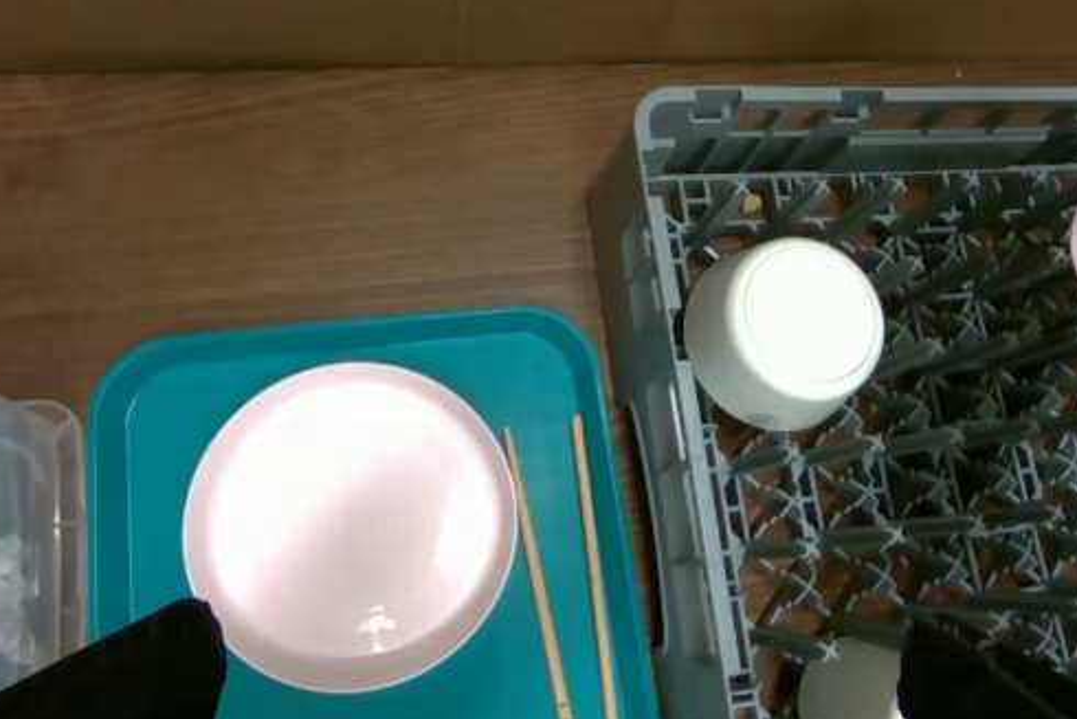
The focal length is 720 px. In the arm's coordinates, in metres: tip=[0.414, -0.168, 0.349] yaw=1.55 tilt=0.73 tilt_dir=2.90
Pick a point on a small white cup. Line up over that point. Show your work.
Small white cup: pixel (785, 317)
Spot straight below the gripper: (449, 585)
Offset right in the picture ~ 0.174 m
Offset up in the picture ~ 0.148 m
Picture right, in the arm's axes = (cos(yaw), sin(yaw)) = (cos(1.55), sin(1.55)) = (0.021, 1.000)
Picture up, in the arm's axes = (-sin(yaw), cos(yaw)) = (-1.000, 0.021)
Move = offset right * picture right + offset up * picture up = 0.174 * (0.021, 1.000) + 0.148 * (-1.000, 0.021) = (-0.144, 0.177) m
Target = tip + move = (0.414, -0.168) + (-0.144, 0.177) = (0.270, 0.009) m
Length of the move = sqrt((-0.144)**2 + 0.177**2) = 0.228 m
Lined up to begin with (within 0.02 m)? 0.228 >= 0.02, so no
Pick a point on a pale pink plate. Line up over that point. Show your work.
Pale pink plate: pixel (350, 526)
Spot straight below the gripper: (449, 585)
Offset right in the picture ~ -0.061 m
Offset up in the picture ~ 0.034 m
Picture right, in the arm's axes = (cos(yaw), sin(yaw)) = (cos(1.55), sin(1.55)) = (0.021, 1.000)
Picture up, in the arm's axes = (-sin(yaw), cos(yaw)) = (-1.000, 0.021)
Move = offset right * picture right + offset up * picture up = -0.061 * (0.021, 1.000) + 0.034 * (-1.000, 0.021) = (-0.035, -0.060) m
Target = tip + move = (0.414, -0.168) + (-0.035, -0.060) = (0.379, -0.228) m
Length of the move = sqrt((-0.035)**2 + (-0.060)**2) = 0.069 m
Lined up to begin with (within 0.02 m)? 0.069 >= 0.02, so no
